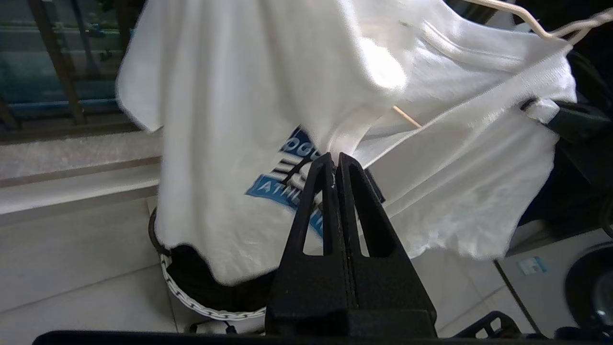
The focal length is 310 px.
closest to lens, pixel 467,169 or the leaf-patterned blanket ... no leaf-patterned blanket visible
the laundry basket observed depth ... 70.8cm
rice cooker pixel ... can't see any rice cooker
